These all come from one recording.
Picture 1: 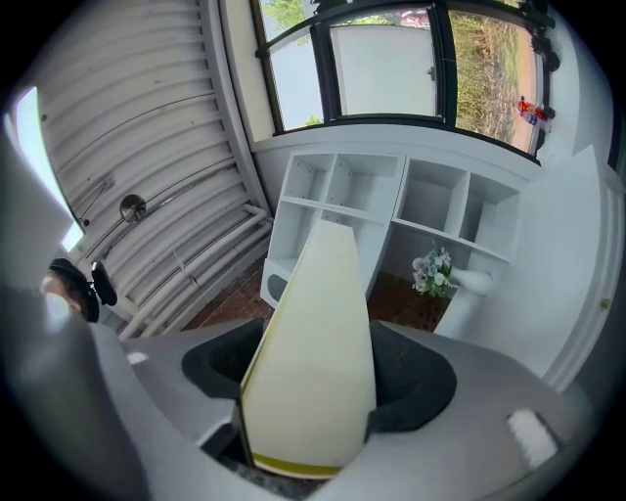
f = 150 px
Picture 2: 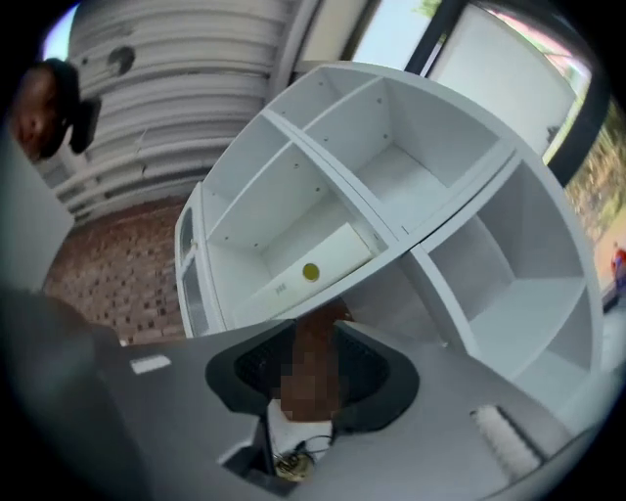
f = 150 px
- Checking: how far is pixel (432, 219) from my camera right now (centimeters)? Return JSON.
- {"estimate_cm": 15.0}
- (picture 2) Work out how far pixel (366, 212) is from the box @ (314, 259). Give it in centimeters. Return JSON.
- {"estimate_cm": 9.7}
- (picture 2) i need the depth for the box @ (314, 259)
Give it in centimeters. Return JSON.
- {"estimate_cm": 20.8}
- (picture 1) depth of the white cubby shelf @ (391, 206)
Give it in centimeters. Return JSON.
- {"estimate_cm": 51.0}
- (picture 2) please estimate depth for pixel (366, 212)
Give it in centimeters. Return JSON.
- {"estimate_cm": 19.0}
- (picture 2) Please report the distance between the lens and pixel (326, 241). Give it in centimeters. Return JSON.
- {"estimate_cm": 20.3}
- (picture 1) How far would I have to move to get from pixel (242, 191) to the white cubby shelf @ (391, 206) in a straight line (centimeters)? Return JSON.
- {"estimate_cm": 160.3}
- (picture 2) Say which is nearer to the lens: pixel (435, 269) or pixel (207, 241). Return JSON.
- {"estimate": "pixel (435, 269)"}
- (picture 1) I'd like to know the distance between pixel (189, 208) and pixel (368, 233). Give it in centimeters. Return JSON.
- {"estimate_cm": 155.1}
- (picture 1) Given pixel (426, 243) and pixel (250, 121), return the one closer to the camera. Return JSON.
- {"estimate": "pixel (426, 243)"}
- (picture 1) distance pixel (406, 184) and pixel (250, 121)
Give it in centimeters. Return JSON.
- {"estimate_cm": 138.5}
